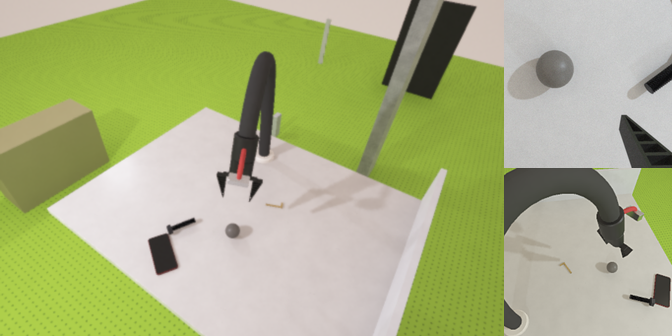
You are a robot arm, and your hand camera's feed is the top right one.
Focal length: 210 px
[request] my fingertips and the ball, less than 20 centimetres apart? Return a boolean.
[reply] True
